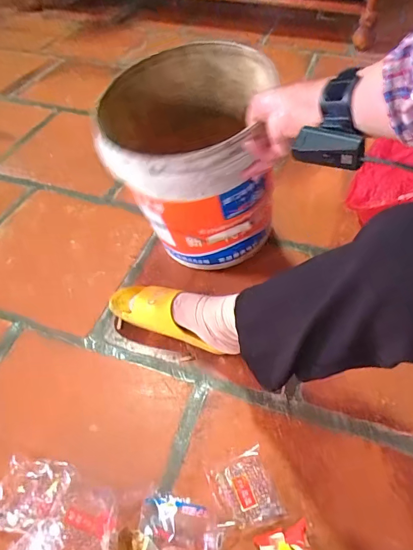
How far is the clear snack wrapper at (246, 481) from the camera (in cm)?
51.2
